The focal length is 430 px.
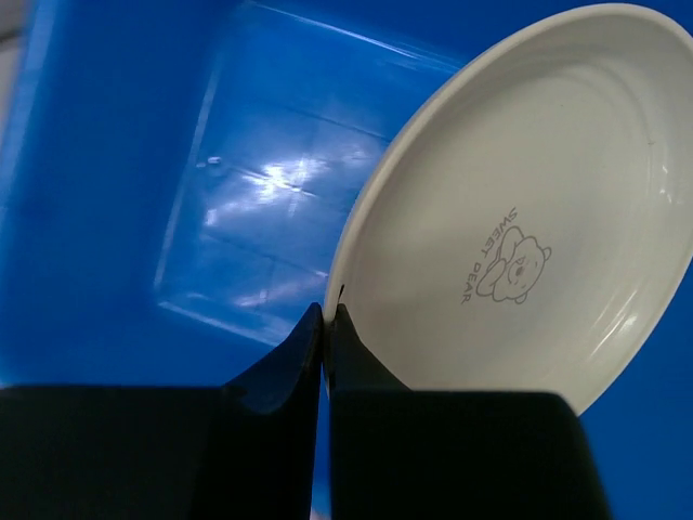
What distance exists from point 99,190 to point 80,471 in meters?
0.259

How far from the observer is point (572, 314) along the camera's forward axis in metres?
0.211

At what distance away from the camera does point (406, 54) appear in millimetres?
300

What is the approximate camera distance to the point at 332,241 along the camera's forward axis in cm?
31.5

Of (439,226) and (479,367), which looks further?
(479,367)

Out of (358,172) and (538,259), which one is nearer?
(538,259)

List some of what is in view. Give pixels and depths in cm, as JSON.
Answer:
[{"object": "bright blue rectangular plastic bin", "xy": [109, 217], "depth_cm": 26.2}, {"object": "cream round plastic plate", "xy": [509, 249], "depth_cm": 18.2}]

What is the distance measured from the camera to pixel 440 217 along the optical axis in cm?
16.3

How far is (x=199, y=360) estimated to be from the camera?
0.949ft

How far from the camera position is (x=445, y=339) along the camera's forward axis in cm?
19.0

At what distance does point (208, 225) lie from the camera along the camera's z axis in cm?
31.7

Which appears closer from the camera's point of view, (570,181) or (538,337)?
(570,181)

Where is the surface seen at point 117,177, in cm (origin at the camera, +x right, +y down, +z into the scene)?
(-14.1, -5.5, 25.8)

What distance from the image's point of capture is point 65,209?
0.228m

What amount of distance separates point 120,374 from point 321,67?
9.54 inches

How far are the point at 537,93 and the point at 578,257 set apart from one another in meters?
0.084

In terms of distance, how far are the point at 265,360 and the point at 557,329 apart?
17.1cm

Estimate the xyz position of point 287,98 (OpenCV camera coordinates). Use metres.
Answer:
(-0.043, -0.122, 0.306)
